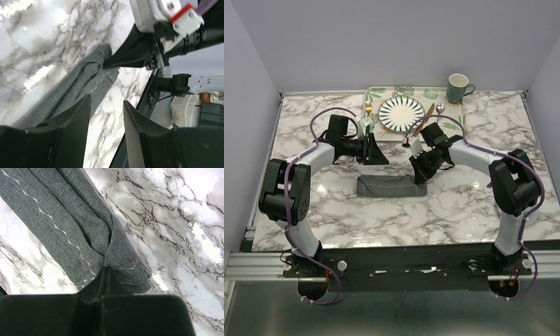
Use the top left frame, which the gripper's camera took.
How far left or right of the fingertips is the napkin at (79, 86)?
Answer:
Relative to the jaws, the side-to-side position of the napkin at (79, 86) is 2.0 inches to the left.
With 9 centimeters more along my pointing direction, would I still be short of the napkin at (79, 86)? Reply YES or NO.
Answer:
NO
